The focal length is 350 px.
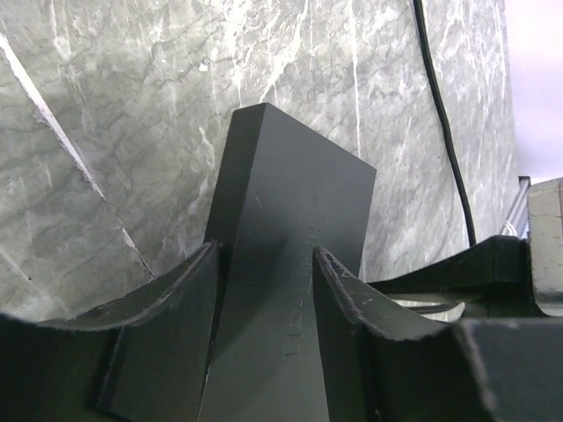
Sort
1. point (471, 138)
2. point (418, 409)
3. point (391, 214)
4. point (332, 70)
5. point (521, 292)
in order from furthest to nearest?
point (471, 138), point (391, 214), point (332, 70), point (521, 292), point (418, 409)

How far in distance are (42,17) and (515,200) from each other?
26.99 inches

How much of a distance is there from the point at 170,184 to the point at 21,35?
0.071 m

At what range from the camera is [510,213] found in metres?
0.567

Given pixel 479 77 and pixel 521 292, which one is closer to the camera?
pixel 521 292

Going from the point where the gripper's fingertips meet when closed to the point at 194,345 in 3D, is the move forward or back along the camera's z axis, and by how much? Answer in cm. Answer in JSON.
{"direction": "back", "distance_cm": 4.2}

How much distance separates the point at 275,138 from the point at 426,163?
0.224 metres

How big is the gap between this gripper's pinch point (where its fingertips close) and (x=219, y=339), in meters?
0.040

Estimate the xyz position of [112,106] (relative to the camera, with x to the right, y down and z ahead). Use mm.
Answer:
(-65, -41, 133)

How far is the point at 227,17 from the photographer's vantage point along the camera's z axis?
16.7cm

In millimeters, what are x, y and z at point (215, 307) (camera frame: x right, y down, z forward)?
(-27, 39, 143)

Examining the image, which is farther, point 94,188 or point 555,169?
point 555,169

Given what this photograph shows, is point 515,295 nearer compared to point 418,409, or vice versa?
point 418,409

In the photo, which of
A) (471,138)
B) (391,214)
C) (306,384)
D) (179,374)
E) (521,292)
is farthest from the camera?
(471,138)

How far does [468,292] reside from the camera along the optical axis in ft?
0.565

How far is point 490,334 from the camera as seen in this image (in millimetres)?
33

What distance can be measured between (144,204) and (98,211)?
18mm

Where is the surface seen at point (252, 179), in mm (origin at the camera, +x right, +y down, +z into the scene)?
(-12, -15, 150)

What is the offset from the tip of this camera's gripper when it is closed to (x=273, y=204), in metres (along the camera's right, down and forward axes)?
(0.003, -0.022, 0.010)

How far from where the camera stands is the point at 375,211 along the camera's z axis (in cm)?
27.0

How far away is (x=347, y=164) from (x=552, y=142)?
0.580 meters

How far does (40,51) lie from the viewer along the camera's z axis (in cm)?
11.6

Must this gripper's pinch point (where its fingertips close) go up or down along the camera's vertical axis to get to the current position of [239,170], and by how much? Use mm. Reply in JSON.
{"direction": "up", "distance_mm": 37}

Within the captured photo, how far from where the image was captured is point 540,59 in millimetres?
529

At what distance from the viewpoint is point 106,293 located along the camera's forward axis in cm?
13.6

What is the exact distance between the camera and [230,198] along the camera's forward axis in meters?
0.155
